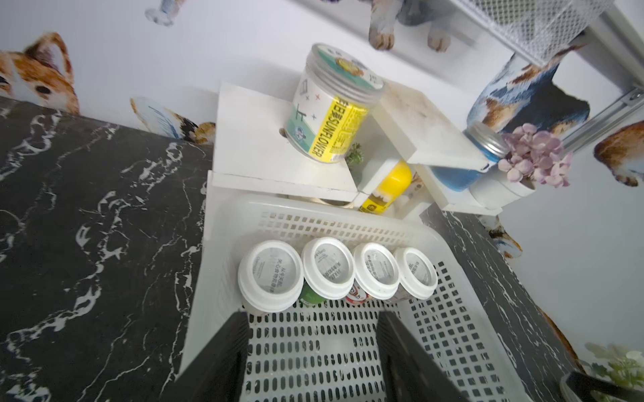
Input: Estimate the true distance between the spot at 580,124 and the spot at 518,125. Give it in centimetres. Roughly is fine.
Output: 16 centimetres
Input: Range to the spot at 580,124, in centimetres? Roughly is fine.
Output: 53 centimetres
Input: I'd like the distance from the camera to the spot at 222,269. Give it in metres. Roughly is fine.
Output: 0.21 metres
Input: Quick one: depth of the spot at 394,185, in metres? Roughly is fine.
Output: 0.38 metres
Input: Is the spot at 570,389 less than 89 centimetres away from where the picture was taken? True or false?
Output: true
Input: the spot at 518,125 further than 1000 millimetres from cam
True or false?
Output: false
